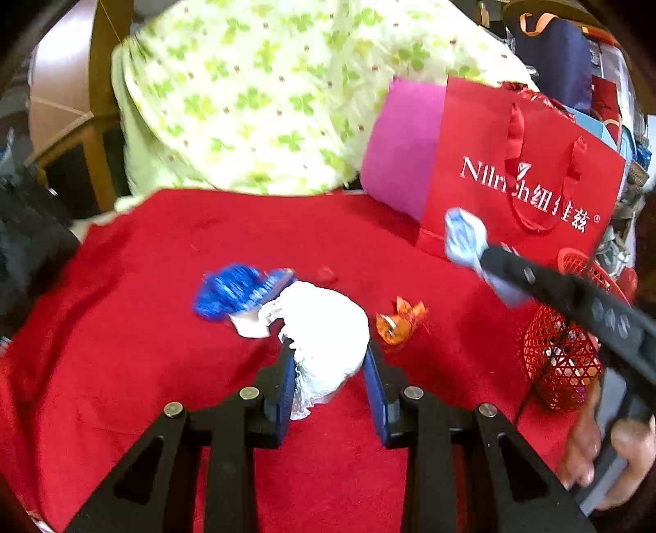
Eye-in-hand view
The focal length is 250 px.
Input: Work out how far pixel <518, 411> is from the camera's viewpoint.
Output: Roughly 21.0 cm
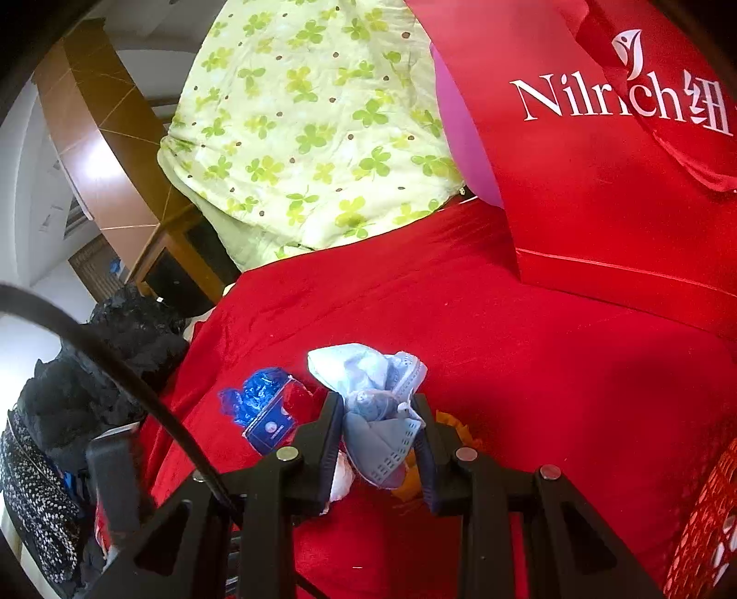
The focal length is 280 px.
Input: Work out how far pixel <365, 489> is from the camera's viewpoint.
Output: Roughly 19.9 cm
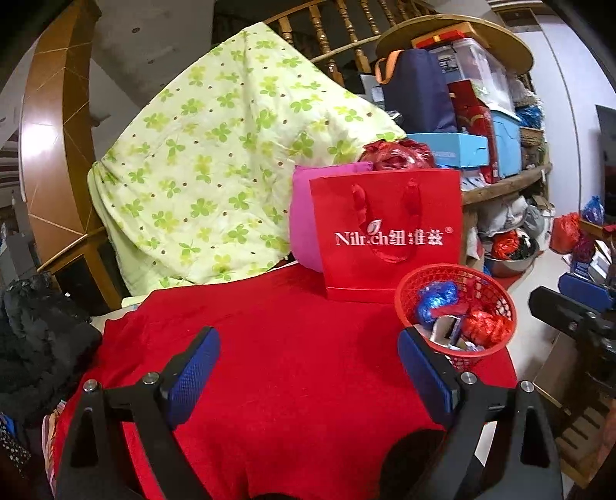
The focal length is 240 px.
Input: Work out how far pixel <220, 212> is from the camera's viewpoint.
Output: Roughly 108.8 cm
